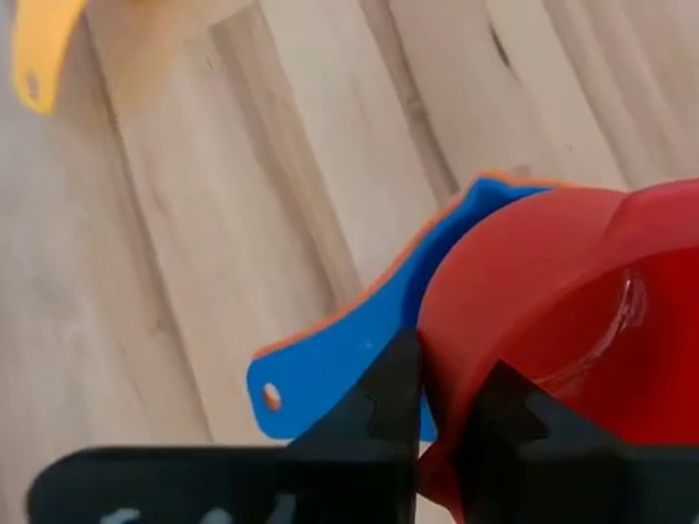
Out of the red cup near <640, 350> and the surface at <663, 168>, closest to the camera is the red cup near <640, 350>.
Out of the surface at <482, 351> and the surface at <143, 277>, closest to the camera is the surface at <482, 351>.
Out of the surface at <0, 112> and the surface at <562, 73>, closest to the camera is the surface at <562, 73>.
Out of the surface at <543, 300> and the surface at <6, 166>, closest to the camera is the surface at <543, 300>.
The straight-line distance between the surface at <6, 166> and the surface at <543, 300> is thirty centimetres.
